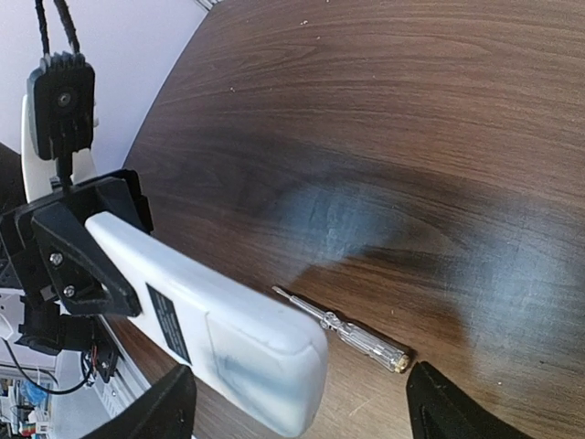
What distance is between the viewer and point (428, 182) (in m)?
0.221

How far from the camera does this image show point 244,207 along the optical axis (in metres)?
0.320

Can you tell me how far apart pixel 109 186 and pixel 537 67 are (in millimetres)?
334

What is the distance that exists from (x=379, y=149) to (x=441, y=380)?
20.9 cm

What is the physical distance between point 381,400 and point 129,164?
57.9 centimetres

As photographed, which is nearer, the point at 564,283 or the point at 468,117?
the point at 564,283

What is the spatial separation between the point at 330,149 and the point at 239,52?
0.284 m

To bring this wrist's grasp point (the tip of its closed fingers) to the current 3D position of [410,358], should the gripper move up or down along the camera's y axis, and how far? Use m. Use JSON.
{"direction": "down", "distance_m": 0.043}

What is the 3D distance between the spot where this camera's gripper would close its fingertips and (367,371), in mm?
135

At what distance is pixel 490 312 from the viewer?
6.69 inches

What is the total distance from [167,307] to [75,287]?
8.7cm

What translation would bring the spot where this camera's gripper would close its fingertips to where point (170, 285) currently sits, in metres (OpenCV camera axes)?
(-0.043, -0.032, 0.002)

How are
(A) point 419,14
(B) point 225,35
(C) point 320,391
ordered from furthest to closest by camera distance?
1. (B) point 225,35
2. (A) point 419,14
3. (C) point 320,391

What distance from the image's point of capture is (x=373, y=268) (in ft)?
0.743

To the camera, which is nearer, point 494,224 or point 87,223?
point 87,223

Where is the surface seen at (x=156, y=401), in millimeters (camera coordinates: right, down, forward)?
(-37, 49, 66)

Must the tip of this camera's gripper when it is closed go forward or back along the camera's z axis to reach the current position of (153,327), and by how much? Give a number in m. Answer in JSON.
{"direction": "forward", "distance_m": 0.026}

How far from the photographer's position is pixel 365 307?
0.220m

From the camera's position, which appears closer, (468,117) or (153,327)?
(153,327)

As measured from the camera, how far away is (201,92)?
46.1cm

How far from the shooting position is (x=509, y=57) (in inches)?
8.06

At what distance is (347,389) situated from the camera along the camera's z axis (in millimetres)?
206

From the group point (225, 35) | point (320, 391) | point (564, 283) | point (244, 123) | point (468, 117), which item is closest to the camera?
point (320, 391)

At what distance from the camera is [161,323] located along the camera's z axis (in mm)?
110

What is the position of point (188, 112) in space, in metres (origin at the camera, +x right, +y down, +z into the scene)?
(-0.175, -0.171, 0.462)

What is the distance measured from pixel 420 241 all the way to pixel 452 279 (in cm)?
3.6

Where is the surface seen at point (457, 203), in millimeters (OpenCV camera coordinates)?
(116, -10, 204)
